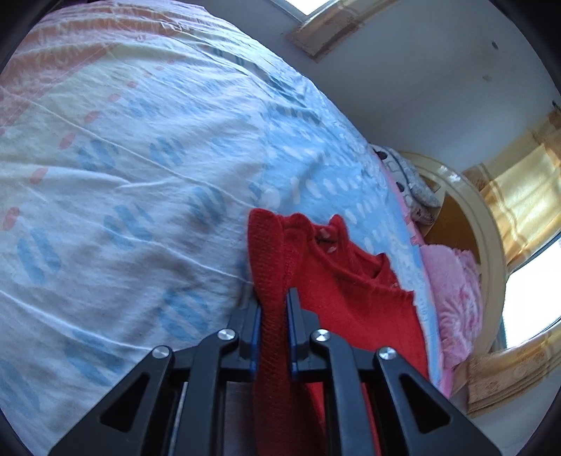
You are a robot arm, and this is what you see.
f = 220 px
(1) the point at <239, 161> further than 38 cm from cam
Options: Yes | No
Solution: No
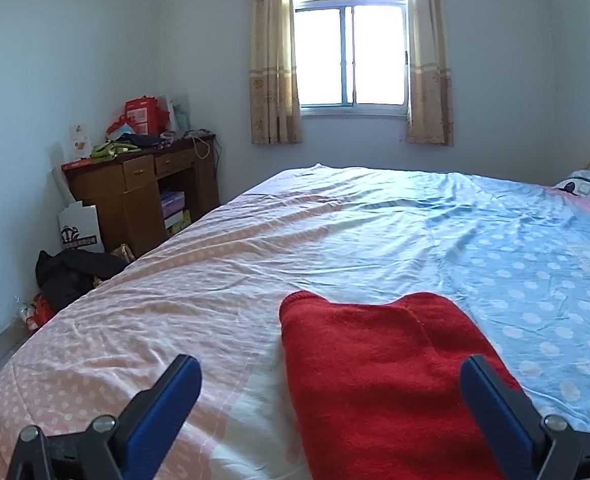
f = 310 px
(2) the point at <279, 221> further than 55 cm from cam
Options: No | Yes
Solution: Yes
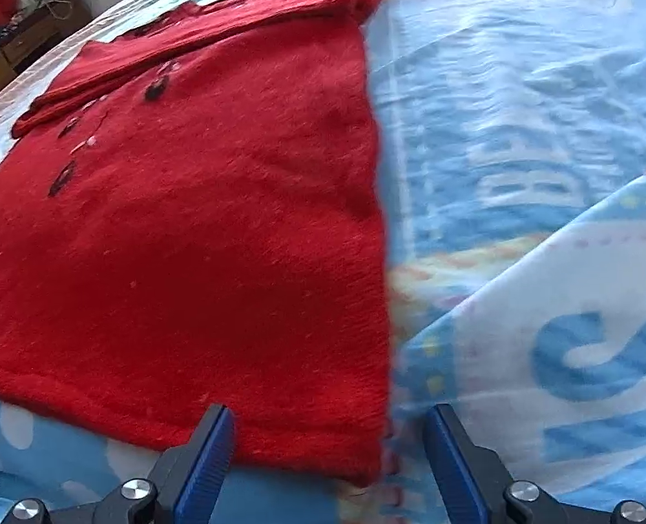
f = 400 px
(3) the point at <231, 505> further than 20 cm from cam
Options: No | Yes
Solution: No
